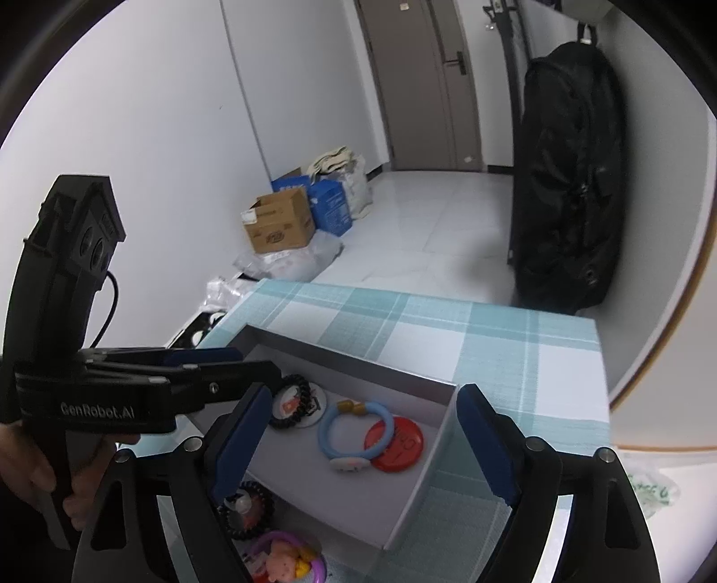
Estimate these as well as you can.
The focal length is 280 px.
What depth would a depth sensor at the camera report for the surface at (x=537, y=256)? 0.352 meters.
I want to know how far the surface at (x=222, y=295) is from the camera. 1.003 meters.
Where along the depth axis is the surface at (x=475, y=197), counting from the camera? 1.557 meters.
From where this photo was taken, how far away is the surface at (x=145, y=202)? 0.701 meters.
Depth reading at the surface at (x=192, y=289)? 0.971 meters.
Let me know the depth of the surface at (x=487, y=497). 0.136 meters.
